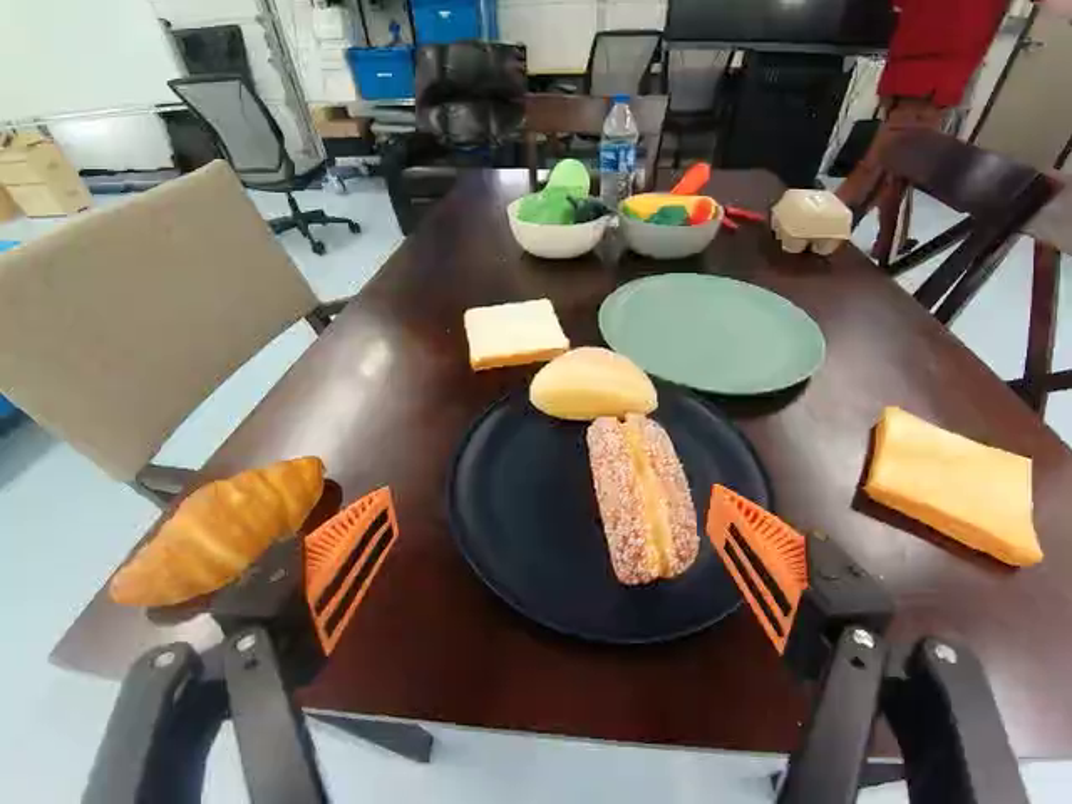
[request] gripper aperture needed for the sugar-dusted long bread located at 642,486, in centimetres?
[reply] 6.1 cm
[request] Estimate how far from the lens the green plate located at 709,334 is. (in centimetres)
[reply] 47.3 cm
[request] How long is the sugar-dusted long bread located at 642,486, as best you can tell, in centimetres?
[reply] 11.6 cm
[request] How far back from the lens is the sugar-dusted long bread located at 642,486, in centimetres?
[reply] 26.4 cm
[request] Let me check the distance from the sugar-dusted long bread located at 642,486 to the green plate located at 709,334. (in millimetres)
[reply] 284 mm
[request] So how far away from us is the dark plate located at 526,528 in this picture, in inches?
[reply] 11.8 in
